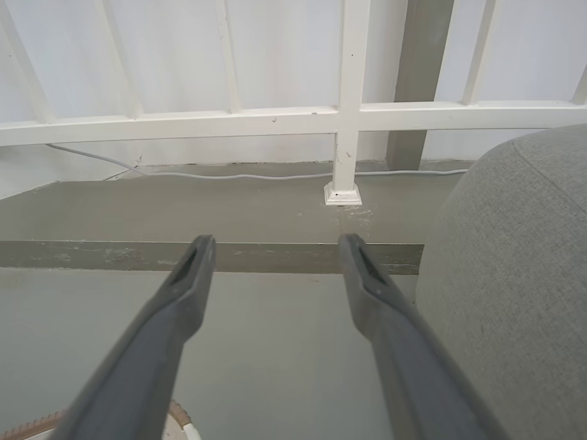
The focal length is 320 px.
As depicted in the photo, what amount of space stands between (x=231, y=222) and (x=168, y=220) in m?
0.135

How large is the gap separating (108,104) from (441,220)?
84.9cm

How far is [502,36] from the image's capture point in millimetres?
689

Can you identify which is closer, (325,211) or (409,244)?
(409,244)

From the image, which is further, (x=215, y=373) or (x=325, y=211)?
(x=325, y=211)

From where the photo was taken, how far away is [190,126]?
56.9 centimetres

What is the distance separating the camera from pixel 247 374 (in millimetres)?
439

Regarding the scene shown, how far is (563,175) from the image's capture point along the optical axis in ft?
0.748

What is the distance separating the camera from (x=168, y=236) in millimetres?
576

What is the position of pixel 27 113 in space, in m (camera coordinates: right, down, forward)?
(-0.638, -0.257, 0.681)

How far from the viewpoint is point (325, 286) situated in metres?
0.567

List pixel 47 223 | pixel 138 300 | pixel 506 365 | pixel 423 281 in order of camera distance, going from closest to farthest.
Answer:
pixel 506 365 < pixel 423 281 < pixel 138 300 < pixel 47 223

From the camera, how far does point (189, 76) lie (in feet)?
2.479

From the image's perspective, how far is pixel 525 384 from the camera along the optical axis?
0.200 meters

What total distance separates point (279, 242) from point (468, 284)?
0.332m

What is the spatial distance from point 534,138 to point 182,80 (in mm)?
737

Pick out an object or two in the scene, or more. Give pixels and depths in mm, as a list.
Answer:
- rounded grey fabric seat [559, 277]: 194 mm
- white railing [241, 120]: 561 mm

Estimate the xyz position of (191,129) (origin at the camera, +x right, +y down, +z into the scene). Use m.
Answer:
(-0.193, -0.170, 0.574)
